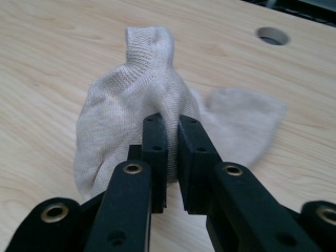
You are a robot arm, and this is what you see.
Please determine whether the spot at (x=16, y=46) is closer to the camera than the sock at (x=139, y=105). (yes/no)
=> no
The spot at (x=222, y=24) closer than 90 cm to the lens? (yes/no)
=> yes
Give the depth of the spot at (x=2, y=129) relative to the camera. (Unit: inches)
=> Roughly 8 in from the viewpoint.
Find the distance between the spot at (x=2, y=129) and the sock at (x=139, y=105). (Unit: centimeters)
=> roughly 17 cm
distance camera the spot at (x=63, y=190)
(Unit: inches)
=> 7 in or so.
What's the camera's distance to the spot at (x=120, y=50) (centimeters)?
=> Roughly 30 cm.
